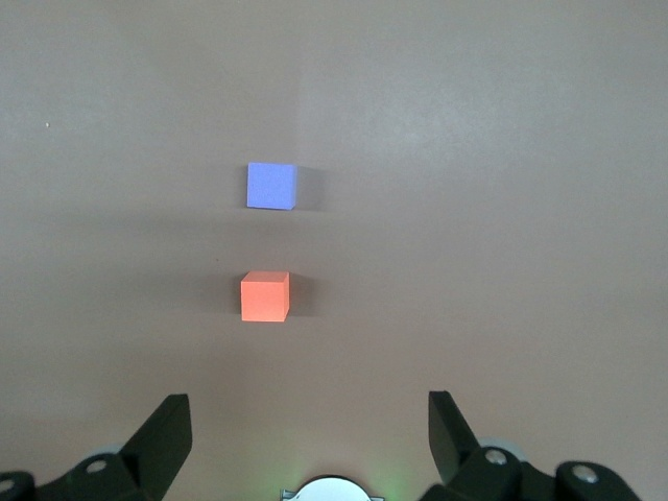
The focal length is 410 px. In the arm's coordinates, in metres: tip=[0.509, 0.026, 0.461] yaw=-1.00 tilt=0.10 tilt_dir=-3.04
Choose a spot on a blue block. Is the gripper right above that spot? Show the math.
Blue block: at (272, 182)
Where the gripper would land: (339, 229)
Gap right in the image ≈ -0.089 m
Gap up in the image ≈ 0.075 m
Image right, in the arm's axes = (cos(yaw), sin(yaw)) = (cos(-1.00), sin(-1.00)) = (0.540, -0.841)
Image up, in the arm's axes = (-sin(yaw), cos(yaw)) = (0.841, 0.540)
Move = gap right · image right + gap up · image up = -0.089 · (0.540, -0.841) + 0.075 · (0.841, 0.540) = (0.015, 0.115) m
New position = tip + move = (0.509, 0.026) + (0.015, 0.115) = (0.524, 0.141) m
Length of the move = √(0.015² + 0.115²) = 0.116 m
Lined up (within 0.02 m)? 0.116 ≥ 0.02, so no
